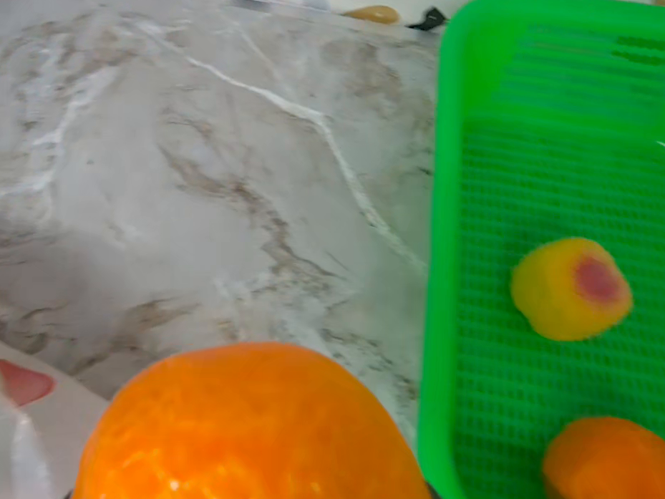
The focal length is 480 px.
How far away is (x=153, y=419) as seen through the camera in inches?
2.70

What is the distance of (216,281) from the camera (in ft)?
1.20

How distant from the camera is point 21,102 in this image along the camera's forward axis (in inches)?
16.02

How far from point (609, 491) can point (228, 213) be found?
11.57 inches

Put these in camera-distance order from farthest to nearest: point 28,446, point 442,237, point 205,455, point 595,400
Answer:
point 595,400
point 442,237
point 28,446
point 205,455

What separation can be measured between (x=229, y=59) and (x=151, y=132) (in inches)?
4.25

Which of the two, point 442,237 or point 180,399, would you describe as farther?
point 442,237

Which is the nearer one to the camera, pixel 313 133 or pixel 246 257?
pixel 246 257

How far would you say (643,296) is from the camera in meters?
0.40

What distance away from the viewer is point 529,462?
34.4 cm

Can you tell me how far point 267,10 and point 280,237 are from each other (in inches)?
9.94

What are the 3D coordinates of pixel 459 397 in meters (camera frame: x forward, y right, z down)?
(0.353, 0.082, 0.094)

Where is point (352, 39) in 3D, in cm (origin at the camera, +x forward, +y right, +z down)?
(48.3, 1.6, -19.7)

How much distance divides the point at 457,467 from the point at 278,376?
0.30 m

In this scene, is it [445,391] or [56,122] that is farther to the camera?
[56,122]

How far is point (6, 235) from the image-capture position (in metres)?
0.36

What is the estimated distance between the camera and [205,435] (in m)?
0.07

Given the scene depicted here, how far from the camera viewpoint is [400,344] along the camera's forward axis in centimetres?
36.7

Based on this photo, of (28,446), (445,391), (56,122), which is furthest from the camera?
(56,122)

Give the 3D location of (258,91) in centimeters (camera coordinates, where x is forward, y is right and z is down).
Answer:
(44.4, -7.3, -14.0)

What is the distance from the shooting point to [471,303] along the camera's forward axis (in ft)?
1.25

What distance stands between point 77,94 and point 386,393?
36.8cm
